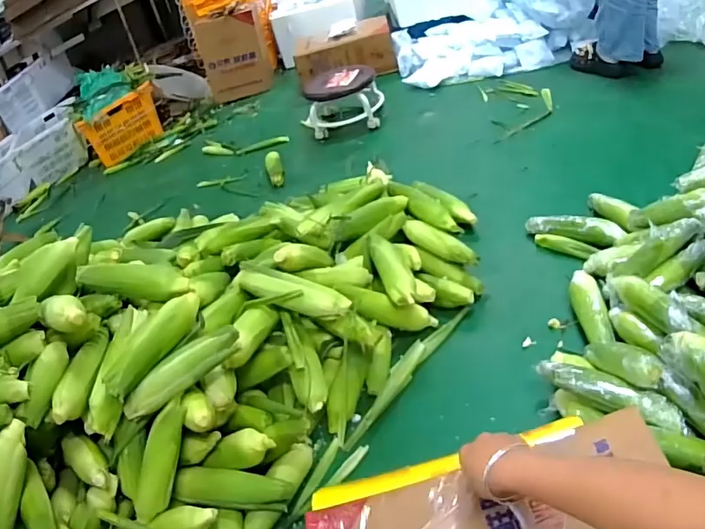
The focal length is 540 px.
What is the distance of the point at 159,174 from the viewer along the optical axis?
2.128m

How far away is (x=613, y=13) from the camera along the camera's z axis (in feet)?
5.022

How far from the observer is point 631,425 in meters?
0.541

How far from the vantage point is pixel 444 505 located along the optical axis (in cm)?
55.7

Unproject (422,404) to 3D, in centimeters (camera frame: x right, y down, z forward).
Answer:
(12.1, 25.2, 93.2)

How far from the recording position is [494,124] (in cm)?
160.6

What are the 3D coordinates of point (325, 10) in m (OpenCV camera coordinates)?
(-0.171, -1.235, 2.412)

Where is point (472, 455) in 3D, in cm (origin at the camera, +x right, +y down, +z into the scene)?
(11.8, 19.9, 51.7)

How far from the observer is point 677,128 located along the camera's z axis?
1.392 metres

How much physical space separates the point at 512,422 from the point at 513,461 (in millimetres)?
406

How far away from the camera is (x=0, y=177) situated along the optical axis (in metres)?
2.434

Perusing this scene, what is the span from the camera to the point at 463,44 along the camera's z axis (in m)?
2.065

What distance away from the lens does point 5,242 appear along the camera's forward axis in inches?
80.58
